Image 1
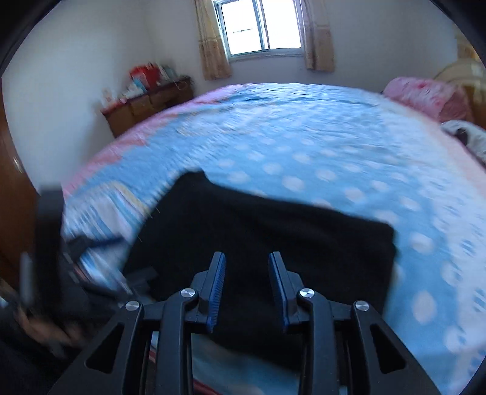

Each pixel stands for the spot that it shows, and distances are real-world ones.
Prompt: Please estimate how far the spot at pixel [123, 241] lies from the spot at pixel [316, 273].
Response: Looks like 25 centimeters.

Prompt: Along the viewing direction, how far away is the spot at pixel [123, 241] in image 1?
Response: About 22 centimeters from the camera.

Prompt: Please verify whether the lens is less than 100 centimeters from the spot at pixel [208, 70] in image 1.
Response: No

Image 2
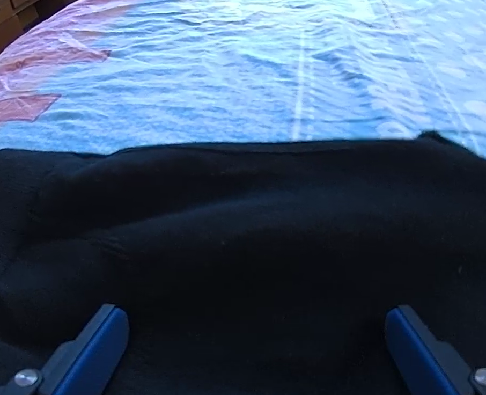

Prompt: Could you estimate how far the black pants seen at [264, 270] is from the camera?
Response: That's 11 centimeters.

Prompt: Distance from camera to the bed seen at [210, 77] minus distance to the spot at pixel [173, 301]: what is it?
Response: Around 14 centimeters, I think.

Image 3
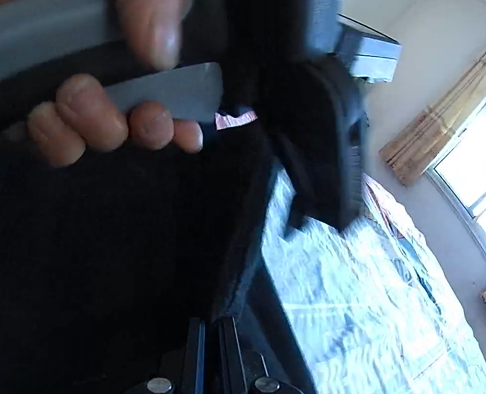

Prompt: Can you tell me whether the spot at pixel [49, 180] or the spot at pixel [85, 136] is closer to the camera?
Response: the spot at pixel [85, 136]

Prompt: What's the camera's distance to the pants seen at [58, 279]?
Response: Depth: 11 centimeters.

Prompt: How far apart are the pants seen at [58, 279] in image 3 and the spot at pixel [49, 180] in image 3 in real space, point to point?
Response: About 6 centimeters.

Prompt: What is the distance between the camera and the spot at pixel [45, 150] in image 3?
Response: The camera is 8 centimeters from the spot at pixel [45, 150] in image 3.

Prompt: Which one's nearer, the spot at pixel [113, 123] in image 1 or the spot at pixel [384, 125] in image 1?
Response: Should be the spot at pixel [384, 125] in image 1.

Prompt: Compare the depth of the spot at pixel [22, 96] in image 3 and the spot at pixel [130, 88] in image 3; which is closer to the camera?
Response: The nearer one is the spot at pixel [22, 96] in image 3.

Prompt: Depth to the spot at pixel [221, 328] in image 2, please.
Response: The depth is 11 centimeters.

